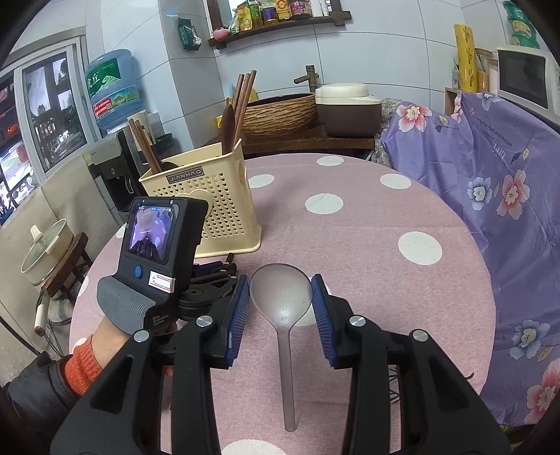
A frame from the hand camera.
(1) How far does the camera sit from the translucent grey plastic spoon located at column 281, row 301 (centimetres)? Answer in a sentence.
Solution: The z-distance from the camera to the translucent grey plastic spoon located at column 281, row 301 is 12.2 centimetres.
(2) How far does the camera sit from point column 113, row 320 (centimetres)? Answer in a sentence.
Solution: The z-distance from the camera to point column 113, row 320 is 10.9 centimetres.
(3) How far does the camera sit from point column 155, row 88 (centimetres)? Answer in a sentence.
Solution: The z-distance from the camera to point column 155, row 88 is 76.0 centimetres.
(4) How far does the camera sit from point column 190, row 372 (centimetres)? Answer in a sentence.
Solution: The z-distance from the camera to point column 190, row 372 is 5.1 centimetres.
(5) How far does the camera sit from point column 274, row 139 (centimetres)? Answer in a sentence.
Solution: The z-distance from the camera to point column 274, row 139 is 79.5 centimetres.
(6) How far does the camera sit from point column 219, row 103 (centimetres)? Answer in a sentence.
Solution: The z-distance from the camera to point column 219, row 103 is 108.6 centimetres.
